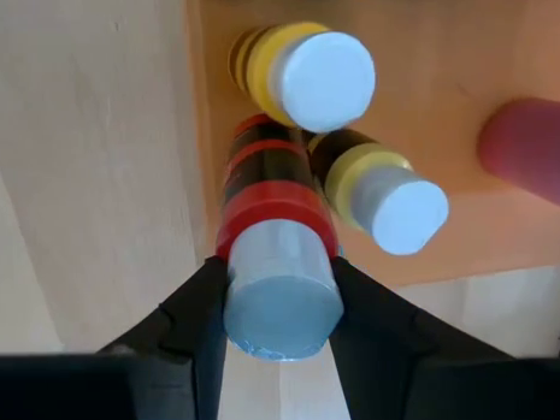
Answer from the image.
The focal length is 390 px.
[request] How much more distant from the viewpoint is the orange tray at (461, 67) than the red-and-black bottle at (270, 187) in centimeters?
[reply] 11.6
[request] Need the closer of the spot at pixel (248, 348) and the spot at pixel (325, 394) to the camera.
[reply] spot at pixel (248, 348)
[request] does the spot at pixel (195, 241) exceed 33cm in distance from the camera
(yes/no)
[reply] no
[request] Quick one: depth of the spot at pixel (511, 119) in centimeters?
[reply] 23.0
